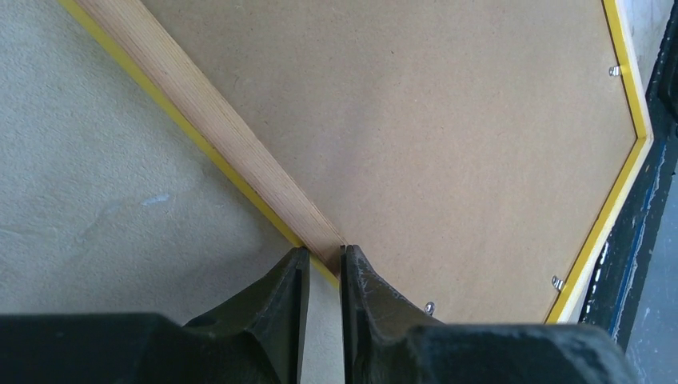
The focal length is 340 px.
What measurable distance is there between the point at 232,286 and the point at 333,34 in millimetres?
117

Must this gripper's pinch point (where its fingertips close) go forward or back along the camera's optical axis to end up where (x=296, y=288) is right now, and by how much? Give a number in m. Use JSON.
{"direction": "back", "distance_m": 0.046}

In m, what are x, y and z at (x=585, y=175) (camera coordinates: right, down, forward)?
(0.208, -0.017, 0.293)

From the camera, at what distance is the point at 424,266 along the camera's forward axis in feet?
0.633

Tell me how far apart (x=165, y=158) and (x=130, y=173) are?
0.012 meters

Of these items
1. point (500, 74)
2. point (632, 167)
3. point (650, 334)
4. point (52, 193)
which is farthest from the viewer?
point (650, 334)

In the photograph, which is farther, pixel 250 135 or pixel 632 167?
pixel 632 167

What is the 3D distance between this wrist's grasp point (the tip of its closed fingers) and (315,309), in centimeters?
3.6

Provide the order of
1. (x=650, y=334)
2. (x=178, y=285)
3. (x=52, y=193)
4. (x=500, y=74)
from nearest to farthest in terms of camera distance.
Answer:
1. (x=52, y=193)
2. (x=178, y=285)
3. (x=500, y=74)
4. (x=650, y=334)

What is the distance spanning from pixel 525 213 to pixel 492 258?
4.8 centimetres

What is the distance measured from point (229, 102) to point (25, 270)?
3.35 inches

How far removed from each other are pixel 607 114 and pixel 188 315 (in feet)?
1.202

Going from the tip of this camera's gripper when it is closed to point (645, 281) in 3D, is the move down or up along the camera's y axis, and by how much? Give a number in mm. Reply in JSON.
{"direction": "down", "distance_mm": 77}

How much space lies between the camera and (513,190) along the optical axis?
0.236 m

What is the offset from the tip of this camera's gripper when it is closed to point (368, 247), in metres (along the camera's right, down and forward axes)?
(0.020, 0.001, 0.023)

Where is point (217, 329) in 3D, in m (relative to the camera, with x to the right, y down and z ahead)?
(-0.024, 0.025, 0.065)

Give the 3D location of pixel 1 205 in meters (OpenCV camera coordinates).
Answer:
(-0.104, 0.003, 0.104)

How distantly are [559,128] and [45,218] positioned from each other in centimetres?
31.1

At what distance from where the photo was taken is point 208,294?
0.139 meters

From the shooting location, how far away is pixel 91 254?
0.117 metres

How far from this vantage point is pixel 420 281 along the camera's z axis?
7.57 inches

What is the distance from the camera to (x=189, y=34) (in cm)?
11.9

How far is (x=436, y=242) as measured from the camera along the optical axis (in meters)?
0.197

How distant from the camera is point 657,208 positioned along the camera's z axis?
0.406m

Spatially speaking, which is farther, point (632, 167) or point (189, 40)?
point (632, 167)

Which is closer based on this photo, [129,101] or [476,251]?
[129,101]

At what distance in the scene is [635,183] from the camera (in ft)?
1.217
